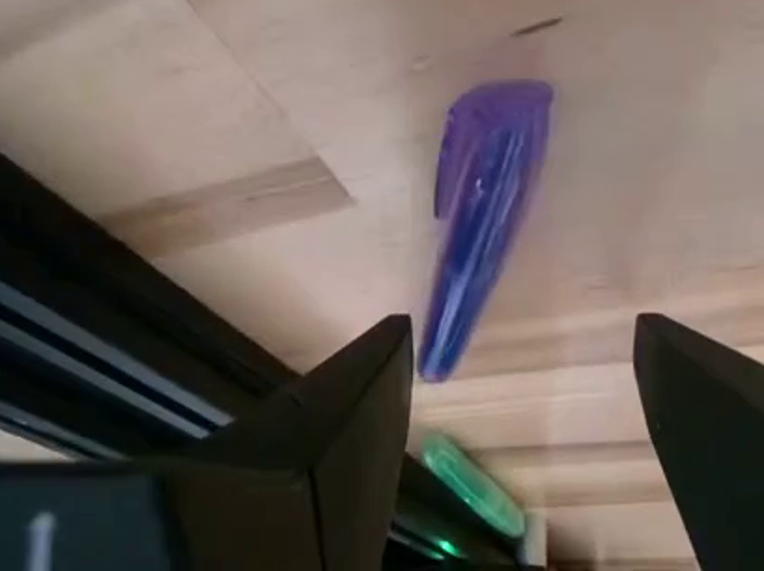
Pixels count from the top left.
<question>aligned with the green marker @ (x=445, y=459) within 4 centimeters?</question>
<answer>no</answer>
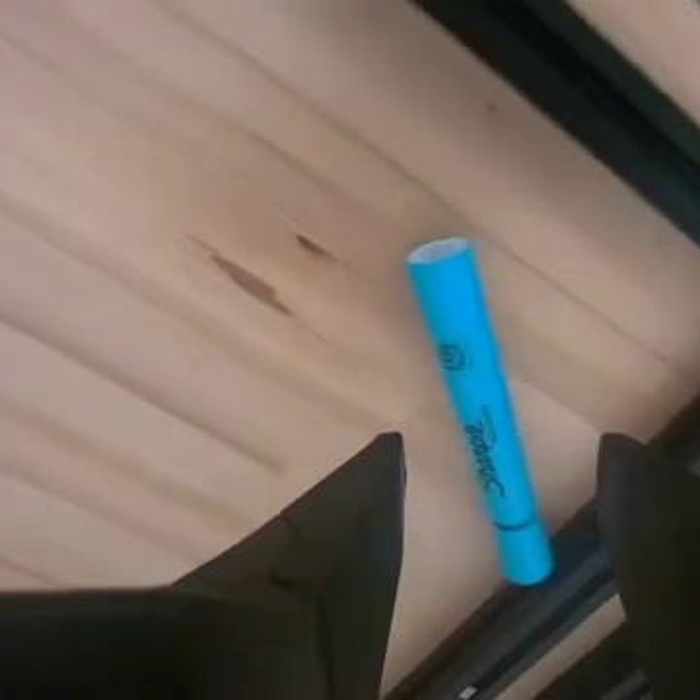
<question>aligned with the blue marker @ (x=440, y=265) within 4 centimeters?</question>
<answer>yes</answer>
